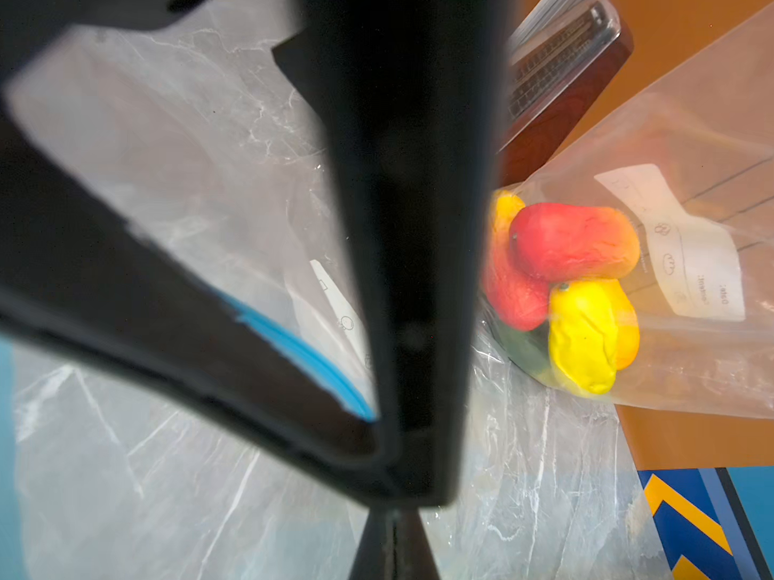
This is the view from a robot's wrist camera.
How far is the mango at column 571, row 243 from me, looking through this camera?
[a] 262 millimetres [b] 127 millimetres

[a]

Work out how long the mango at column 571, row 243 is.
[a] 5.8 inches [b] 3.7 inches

[b]

